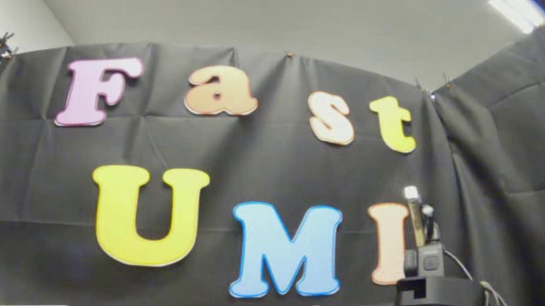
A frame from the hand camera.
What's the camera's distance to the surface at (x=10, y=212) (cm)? 63.7 centimeters
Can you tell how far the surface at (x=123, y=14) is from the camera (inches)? 82.9 inches
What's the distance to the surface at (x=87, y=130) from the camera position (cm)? 84.7 centimeters
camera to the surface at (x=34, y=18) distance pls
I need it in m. 1.542 meters
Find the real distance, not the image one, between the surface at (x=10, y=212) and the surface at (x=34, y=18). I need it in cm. 189.1 centimeters
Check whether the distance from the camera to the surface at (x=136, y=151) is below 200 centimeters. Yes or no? yes
